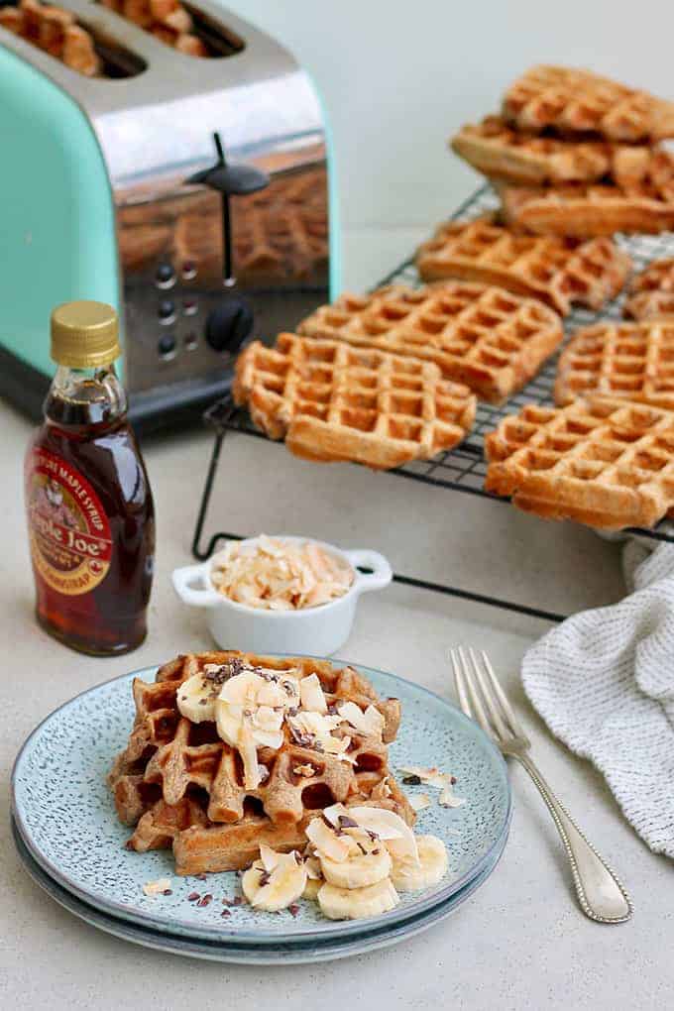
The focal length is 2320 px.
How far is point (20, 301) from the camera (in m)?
1.28
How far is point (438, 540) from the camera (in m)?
1.22
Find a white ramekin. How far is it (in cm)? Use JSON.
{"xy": [281, 623], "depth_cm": 107.2}
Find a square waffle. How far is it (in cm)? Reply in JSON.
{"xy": [211, 780], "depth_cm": 93.1}
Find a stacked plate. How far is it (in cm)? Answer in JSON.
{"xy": [182, 924], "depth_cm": 89.4}
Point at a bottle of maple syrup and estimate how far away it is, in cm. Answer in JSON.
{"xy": [89, 493], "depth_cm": 104.9}
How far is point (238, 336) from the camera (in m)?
1.29
